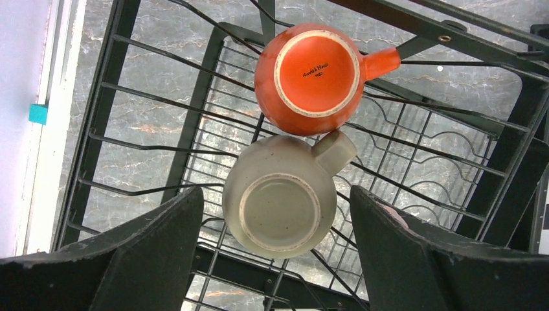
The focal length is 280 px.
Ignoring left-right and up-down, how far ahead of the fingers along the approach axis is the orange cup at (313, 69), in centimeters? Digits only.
2.9
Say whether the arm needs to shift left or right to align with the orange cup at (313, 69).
right
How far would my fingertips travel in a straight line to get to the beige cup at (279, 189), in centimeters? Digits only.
1.6
